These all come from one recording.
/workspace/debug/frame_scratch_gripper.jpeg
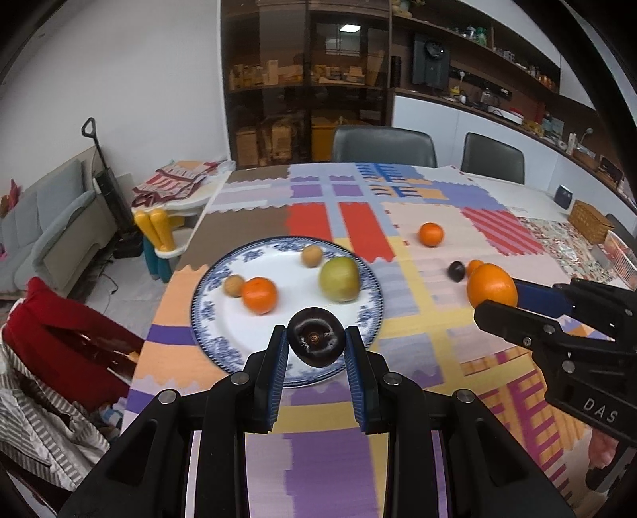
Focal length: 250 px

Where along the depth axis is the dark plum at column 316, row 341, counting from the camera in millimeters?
110
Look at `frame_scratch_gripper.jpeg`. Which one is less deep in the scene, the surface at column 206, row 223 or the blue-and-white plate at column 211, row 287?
blue-and-white plate at column 211, row 287
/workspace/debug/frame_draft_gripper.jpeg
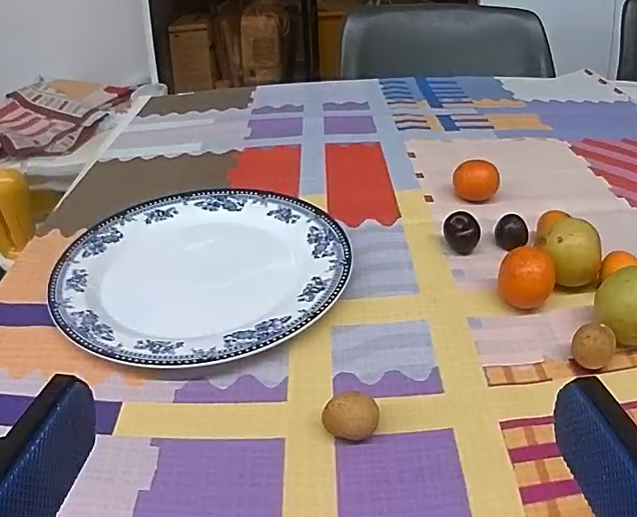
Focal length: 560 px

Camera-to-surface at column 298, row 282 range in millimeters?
372
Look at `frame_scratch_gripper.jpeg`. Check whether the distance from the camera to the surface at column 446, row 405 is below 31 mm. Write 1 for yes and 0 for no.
0
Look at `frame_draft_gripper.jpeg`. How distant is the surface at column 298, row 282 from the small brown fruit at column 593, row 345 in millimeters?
192
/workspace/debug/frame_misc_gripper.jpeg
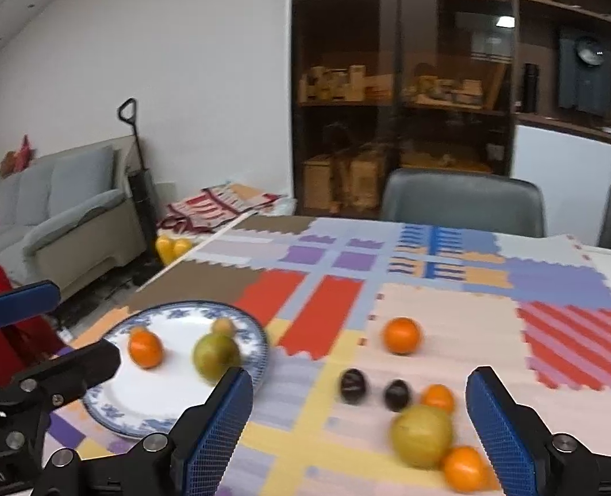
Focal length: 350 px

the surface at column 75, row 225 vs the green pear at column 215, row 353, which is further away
surface at column 75, row 225
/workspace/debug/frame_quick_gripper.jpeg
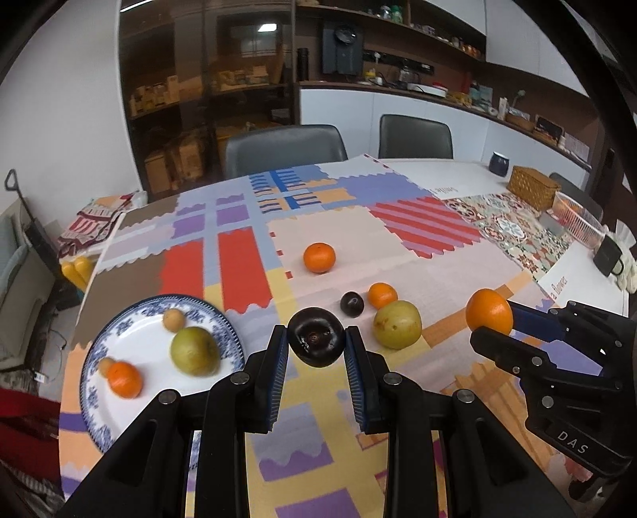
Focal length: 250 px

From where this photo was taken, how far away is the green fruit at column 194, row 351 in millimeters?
183
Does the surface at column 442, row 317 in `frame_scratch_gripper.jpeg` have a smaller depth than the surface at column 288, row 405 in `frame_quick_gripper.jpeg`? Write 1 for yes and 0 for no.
0
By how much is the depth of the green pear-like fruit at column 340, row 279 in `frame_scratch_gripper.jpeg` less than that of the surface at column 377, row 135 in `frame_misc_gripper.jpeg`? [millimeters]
1075
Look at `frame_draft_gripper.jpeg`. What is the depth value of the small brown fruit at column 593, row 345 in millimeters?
286
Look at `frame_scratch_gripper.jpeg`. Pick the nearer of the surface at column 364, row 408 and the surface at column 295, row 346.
surface at column 364, row 408
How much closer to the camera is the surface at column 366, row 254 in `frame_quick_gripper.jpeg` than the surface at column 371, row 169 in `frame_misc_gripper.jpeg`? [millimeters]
1051
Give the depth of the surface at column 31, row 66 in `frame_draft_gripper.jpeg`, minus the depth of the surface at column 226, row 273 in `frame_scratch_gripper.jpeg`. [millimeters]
1335
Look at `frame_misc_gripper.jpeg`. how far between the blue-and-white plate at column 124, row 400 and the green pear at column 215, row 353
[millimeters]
114
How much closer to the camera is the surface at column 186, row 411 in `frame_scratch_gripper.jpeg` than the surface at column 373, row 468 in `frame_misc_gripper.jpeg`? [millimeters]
163
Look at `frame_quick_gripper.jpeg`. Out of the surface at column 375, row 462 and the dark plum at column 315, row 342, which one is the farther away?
surface at column 375, row 462
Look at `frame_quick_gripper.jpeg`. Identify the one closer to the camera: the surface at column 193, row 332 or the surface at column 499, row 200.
surface at column 193, row 332
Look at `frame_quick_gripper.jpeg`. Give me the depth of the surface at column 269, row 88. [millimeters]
941
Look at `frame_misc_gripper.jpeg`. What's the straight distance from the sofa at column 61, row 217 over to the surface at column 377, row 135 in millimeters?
1600
